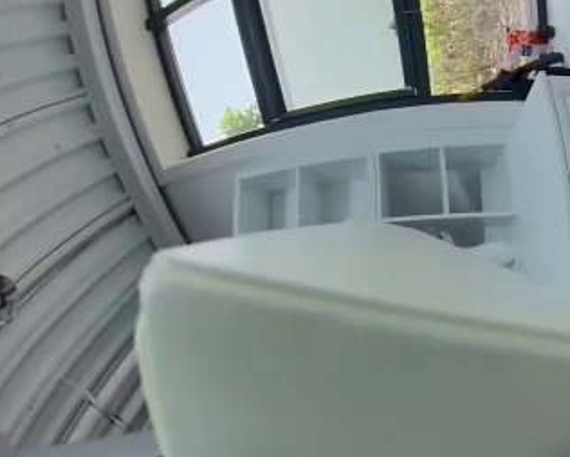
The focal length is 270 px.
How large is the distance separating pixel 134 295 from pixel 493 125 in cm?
221.4

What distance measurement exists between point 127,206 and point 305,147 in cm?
126.4

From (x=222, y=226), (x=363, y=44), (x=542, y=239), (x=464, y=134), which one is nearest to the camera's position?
(x=542, y=239)

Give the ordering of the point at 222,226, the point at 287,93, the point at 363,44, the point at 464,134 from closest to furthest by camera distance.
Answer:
the point at 464,134 → the point at 363,44 → the point at 287,93 → the point at 222,226

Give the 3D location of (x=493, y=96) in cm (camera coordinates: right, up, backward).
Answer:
(88.8, 66.0, -97.8)

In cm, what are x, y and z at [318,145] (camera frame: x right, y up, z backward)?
(14.5, 39.4, -129.6)

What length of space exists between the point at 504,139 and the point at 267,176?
3.105 ft

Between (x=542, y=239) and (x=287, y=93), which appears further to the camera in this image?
(x=287, y=93)

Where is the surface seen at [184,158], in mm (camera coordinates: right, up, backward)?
(-689, 483, -1938)

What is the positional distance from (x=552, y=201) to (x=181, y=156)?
1999mm

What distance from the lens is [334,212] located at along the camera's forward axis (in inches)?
50.02

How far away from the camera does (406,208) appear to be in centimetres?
118.2

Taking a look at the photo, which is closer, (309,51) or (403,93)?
(403,93)

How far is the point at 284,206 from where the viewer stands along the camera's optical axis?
1.410 metres

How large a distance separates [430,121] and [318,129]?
1.637 ft

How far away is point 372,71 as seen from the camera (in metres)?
1.354

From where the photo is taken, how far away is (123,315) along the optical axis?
5.506 feet

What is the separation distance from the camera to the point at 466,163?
93.3 centimetres

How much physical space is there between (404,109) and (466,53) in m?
0.523

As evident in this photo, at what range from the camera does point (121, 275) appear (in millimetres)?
1739

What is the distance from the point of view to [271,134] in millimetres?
1375

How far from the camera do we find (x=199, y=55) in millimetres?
1695

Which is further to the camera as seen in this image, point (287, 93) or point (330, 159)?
point (287, 93)
